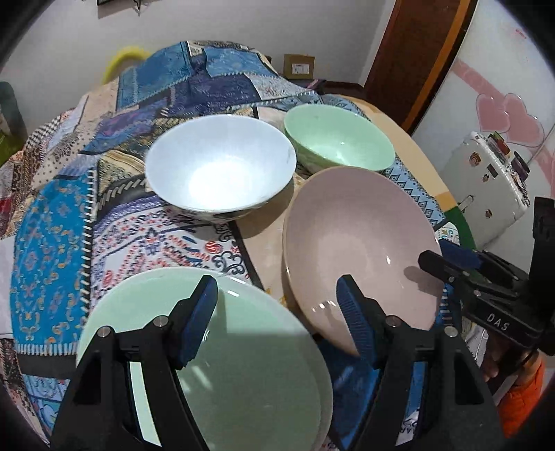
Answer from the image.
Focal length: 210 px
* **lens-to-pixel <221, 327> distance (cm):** 13.1
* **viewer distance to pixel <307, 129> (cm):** 26.9
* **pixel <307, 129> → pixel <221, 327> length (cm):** 25.6
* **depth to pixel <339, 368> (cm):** 13.3
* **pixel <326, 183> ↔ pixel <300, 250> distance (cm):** 5.9
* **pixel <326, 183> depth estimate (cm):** 17.1
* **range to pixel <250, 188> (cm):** 22.1
